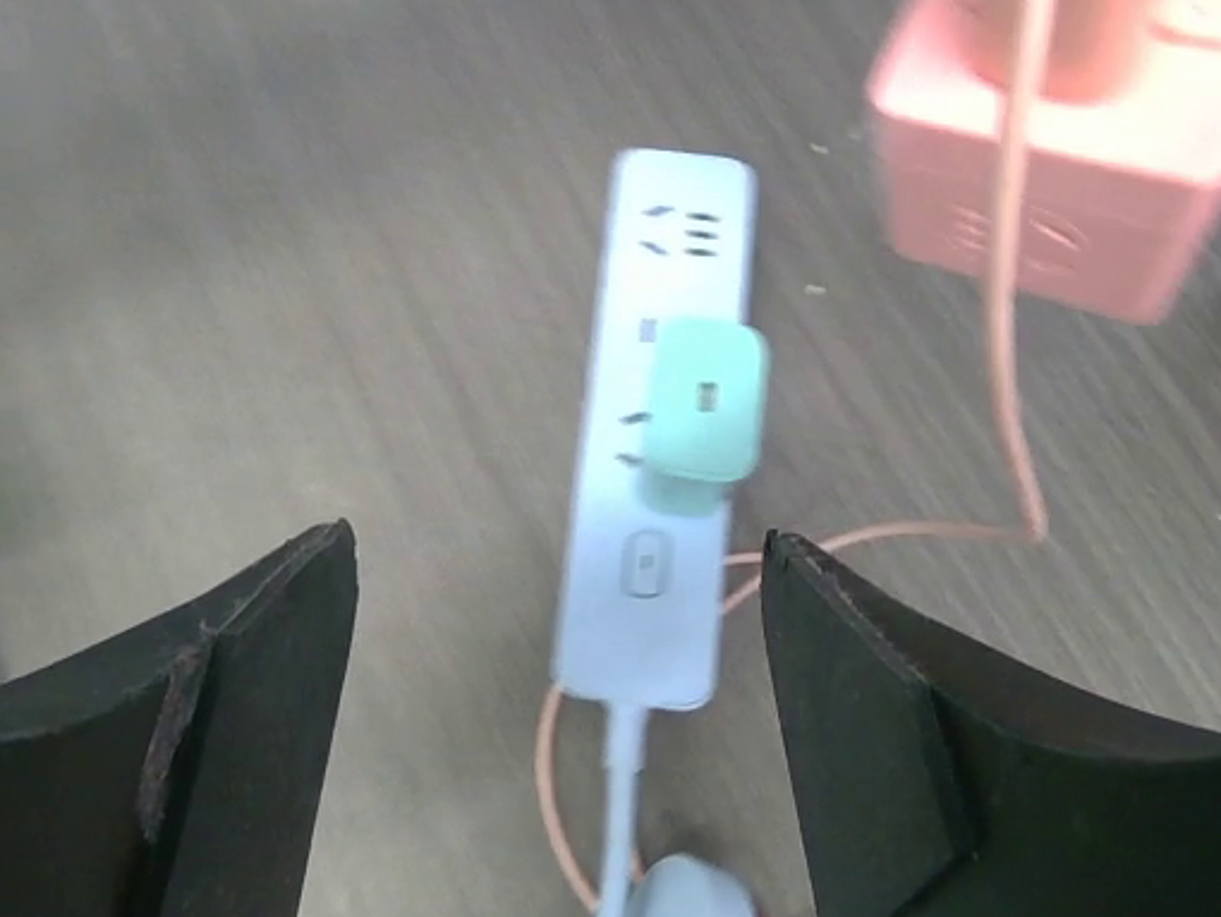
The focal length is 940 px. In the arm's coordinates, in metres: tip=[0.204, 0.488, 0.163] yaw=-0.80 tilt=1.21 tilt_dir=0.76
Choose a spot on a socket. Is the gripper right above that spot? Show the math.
Socket: at (642, 590)
Where the gripper would land: (556, 642)
Gap right in the picture ≈ 0.024 m
Gap up in the picture ≈ 0.014 m
Picture right, in the arm's axes = (cos(yaw), sin(yaw)) = (cos(-0.80), sin(-0.80)) = (0.697, -0.717)
Picture up, in the arm's axes = (-sin(yaw), cos(yaw)) = (0.717, 0.697)
Move = gap right * picture right + gap up * picture up = 0.024 * (0.697, -0.717) + 0.014 * (0.717, 0.697) = (0.027, -0.007) m
New position = tip + move = (0.204, 0.488) + (0.027, -0.007) = (0.231, 0.481) m
Distance to move = sqrt(0.027^2 + (-0.007)^2) = 0.028 m
Lined up (within 0.02 m)? 0.028 >= 0.02, so no
